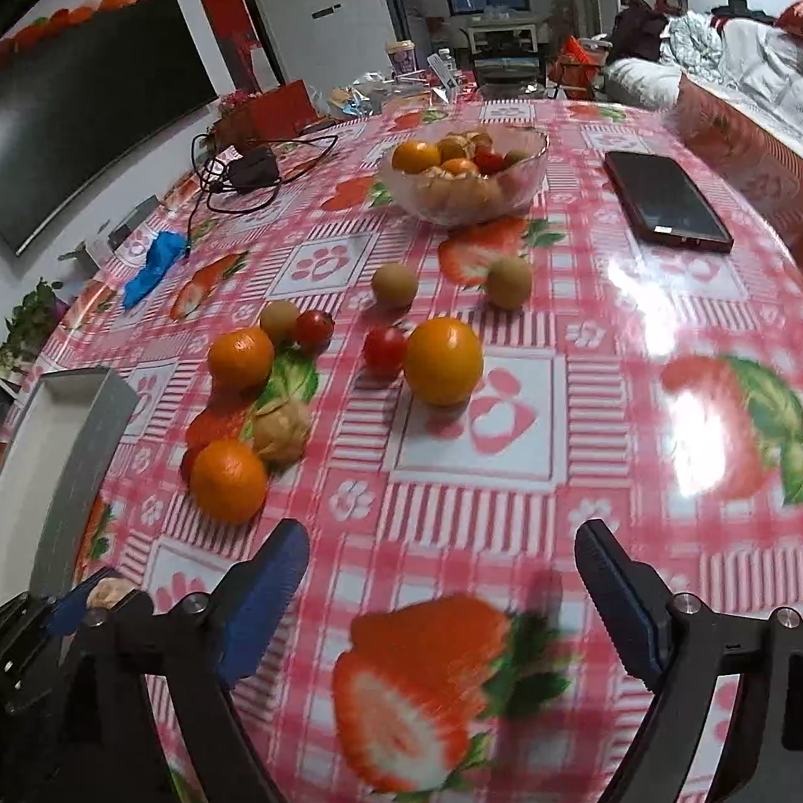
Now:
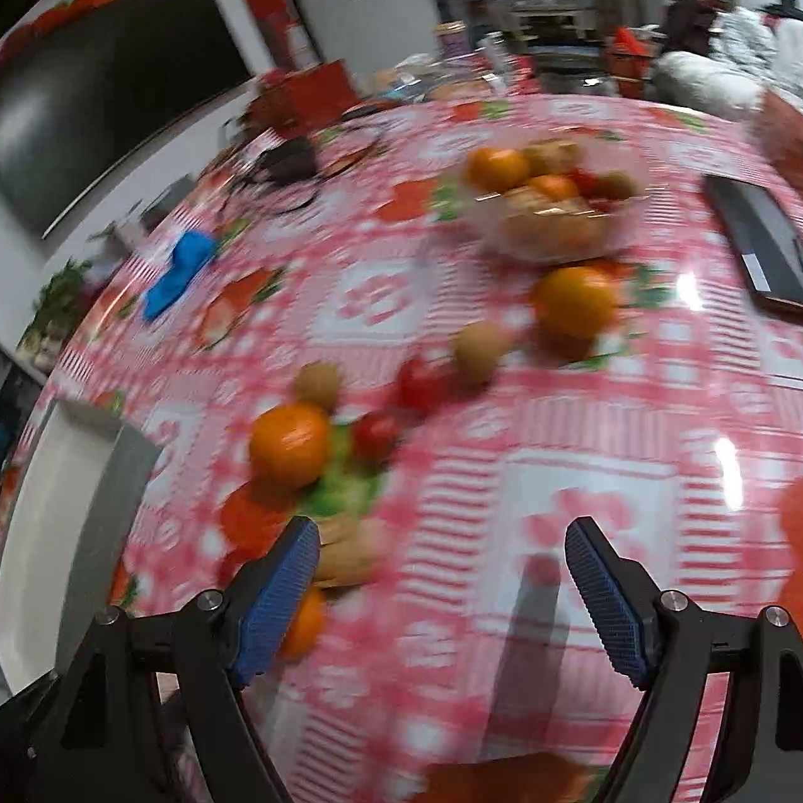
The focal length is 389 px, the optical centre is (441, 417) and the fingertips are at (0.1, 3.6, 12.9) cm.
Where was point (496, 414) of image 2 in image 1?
[411, 326]
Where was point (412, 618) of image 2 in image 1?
[339, 480]
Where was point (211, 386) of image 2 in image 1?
[183, 344]
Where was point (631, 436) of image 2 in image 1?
[520, 331]
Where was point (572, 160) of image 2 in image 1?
[480, 146]
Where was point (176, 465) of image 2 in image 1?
[152, 406]
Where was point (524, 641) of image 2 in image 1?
[434, 486]
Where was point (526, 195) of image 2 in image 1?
[432, 172]
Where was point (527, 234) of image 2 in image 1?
[436, 202]
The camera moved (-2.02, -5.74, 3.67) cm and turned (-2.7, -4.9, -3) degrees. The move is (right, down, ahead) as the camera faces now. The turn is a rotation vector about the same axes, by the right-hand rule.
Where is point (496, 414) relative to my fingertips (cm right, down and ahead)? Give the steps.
Same point in image 1: (411, 326)
Lens distortion: small
Without the rotation = (411, 326) rotated by (2.7, 4.9, 3) degrees = (449, 306)
Parallax in y = 306 - 414 = -108 px
Pixels from centre = 306 - 417 = -111 px
Depth = (focal length * move down - pixels from centre * move ahead) / parallax = (389 * (-5.74) - (-111) * 3.67) / (-108) = (-2232.86 - (-407.37)) / (-108) = -1825.49 / (-108) = 16.9 cm
Right of the camera = (x - centre x) * depth / focal length = (496 - 441) * 16.9 / 389 = 2.4 cm
Down from the camera = (y - centre y) * depth / focal length = (414 - 417) * 16.9 / 389 = -0.1 cm
From the fingertips = (right, down, depth) - fingertips = (2.4, -0.1, 16.9) - (0.1, 3.6, 12.9) = (2.3, -3.7, 4.0) cm
Between the fingers? no
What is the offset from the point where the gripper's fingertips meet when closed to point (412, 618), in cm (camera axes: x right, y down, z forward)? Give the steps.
Same point in image 1: (339, 480)
Lens distortion: too large to triangulate
Depth by eye ~ 13.0 cm
Right of the camera ~ -1.1 cm
Down from the camera ~ 7.4 cm
From the fingertips = (right, down, depth) - fingertips = (-1.1, 7.4, 13.0) - (0.1, 3.6, 12.9) = (-1.2, 3.8, 0.1) cm
Between the fingers? no
